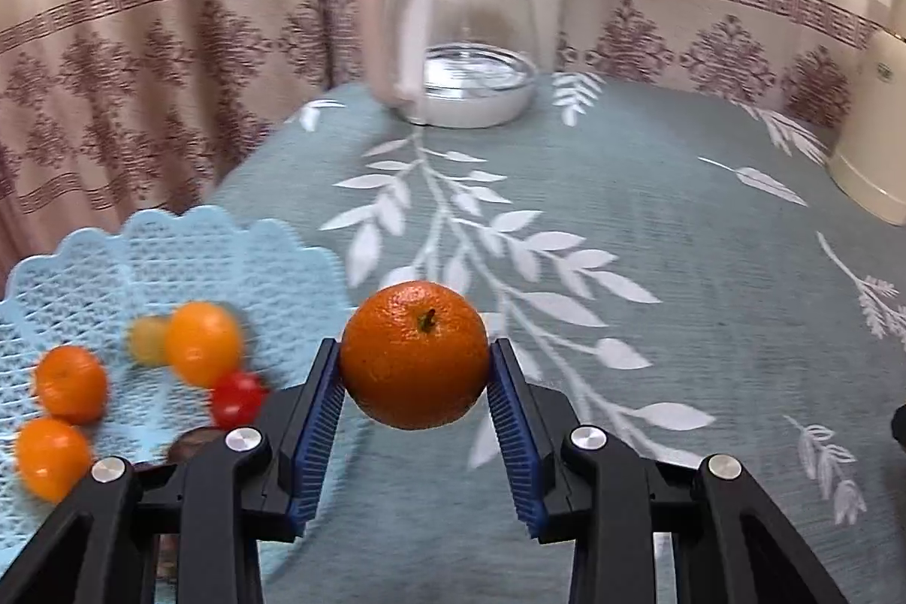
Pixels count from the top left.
1. Consider two claims. First: the orange @ <415, 346> is farther from the lens than the yellowish fruit @ <147, 333>. Second: the yellowish fruit @ <147, 333> is farther from the lens than the orange @ <415, 346>. Which one is correct, the first claim or the second claim?
(1) the first claim (2) the second claim
2
2. If the orange @ <415, 346> tows the yellowish fruit @ <147, 333> behind it, which way is the pair heading in the image, left or right?
(1) left (2) right
2
3. Trading the positions of the orange @ <415, 346> and the yellowish fruit @ <147, 333>, which of them, the yellowish fruit @ <147, 333> or the orange @ <415, 346>, moves to the left?
(1) the yellowish fruit (2) the orange
2
4. If the yellowish fruit @ <147, 333> were perfectly sharp in this shot, would any blur on the orange @ <415, 346> come from it being in front of the focus or behind the focus?
(1) in front of the focus (2) behind the focus
1
